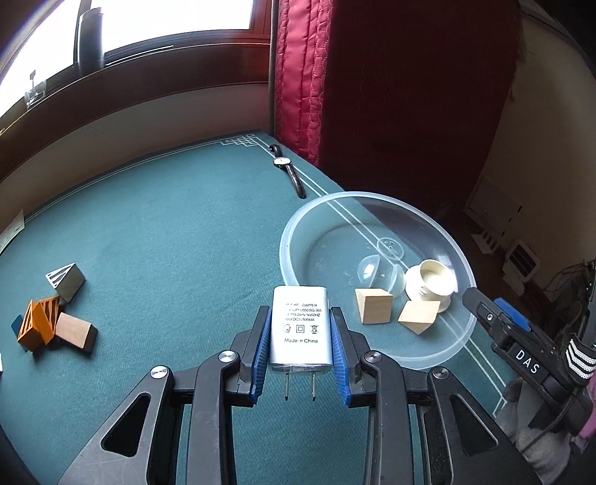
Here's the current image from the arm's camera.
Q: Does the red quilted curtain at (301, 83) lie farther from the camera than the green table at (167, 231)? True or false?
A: true
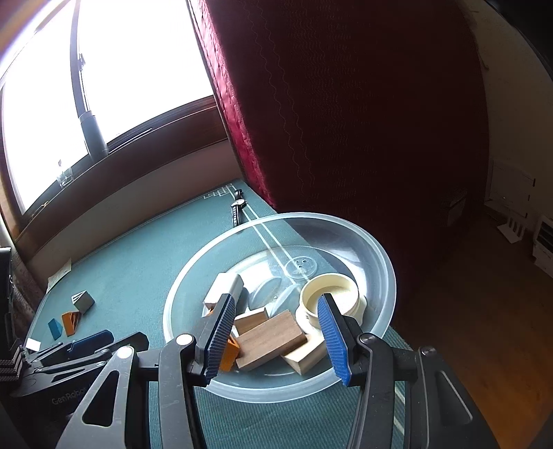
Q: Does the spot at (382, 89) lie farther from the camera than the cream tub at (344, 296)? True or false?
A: true
